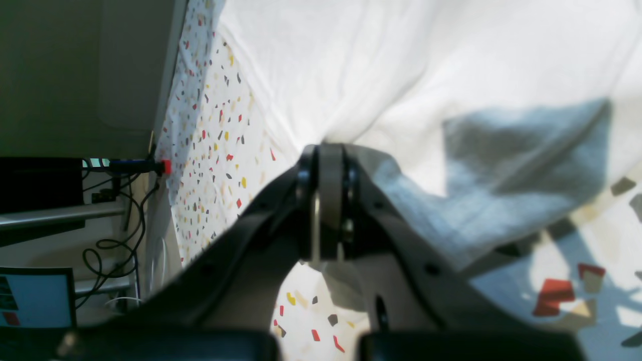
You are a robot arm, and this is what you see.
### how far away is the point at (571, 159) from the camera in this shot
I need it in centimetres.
Roughly 8.8 centimetres

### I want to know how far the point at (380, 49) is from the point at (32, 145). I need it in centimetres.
Roughly 71.8 centimetres

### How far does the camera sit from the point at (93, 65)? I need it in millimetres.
Roughly 483 millimetres

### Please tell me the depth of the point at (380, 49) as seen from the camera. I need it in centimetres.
Roughly 14.5 centimetres

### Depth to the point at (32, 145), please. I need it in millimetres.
Roughly 526 millimetres

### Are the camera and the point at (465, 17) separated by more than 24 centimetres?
No

